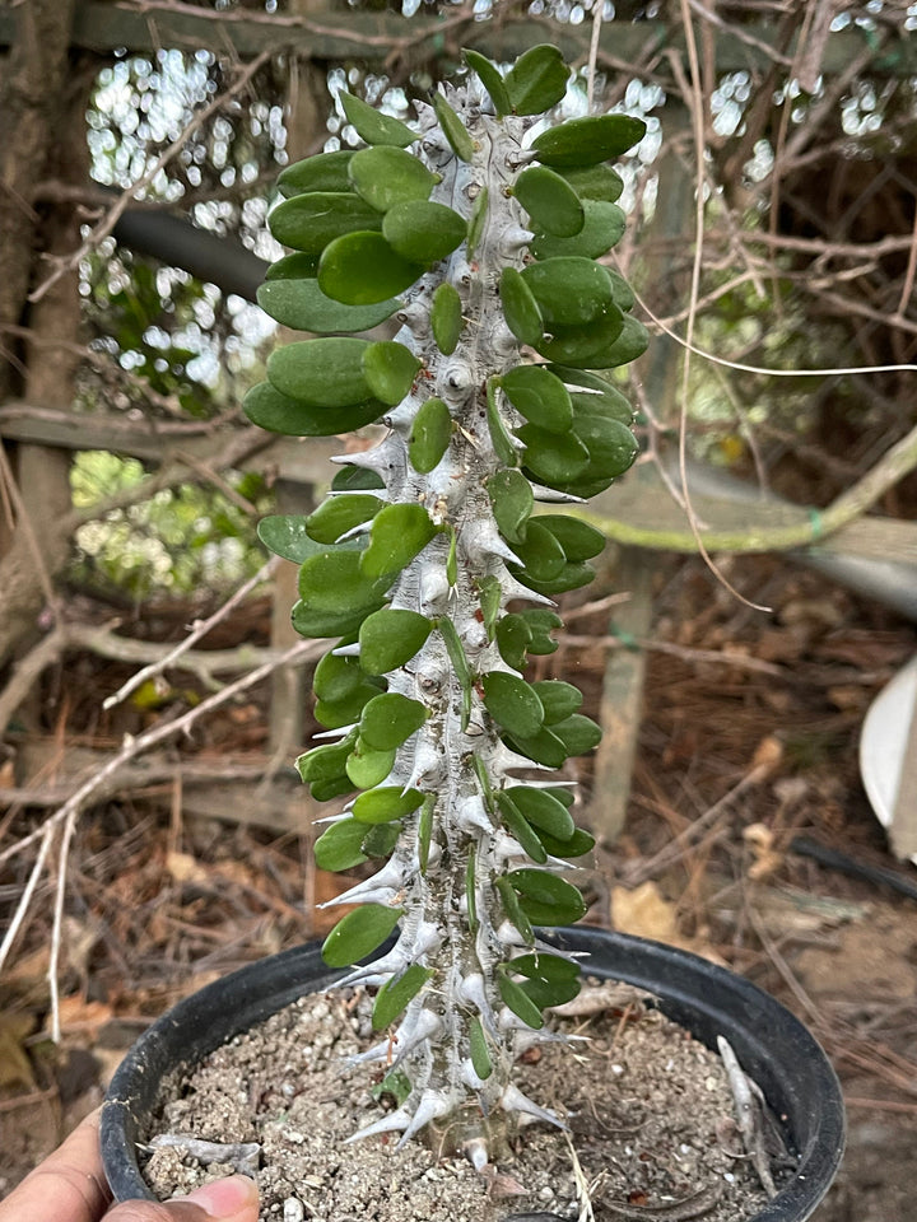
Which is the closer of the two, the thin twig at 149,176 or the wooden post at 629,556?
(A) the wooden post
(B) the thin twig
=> B
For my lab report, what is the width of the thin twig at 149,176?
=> 0.6 cm
